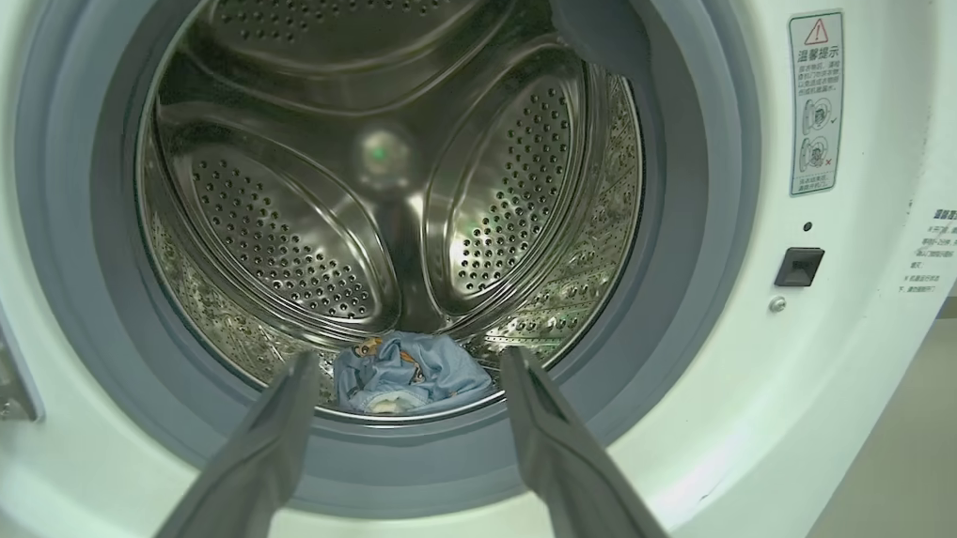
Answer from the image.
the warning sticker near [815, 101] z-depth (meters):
0.19
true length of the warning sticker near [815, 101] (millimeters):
78
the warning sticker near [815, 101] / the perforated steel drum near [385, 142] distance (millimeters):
358
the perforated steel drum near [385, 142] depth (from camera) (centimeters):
48
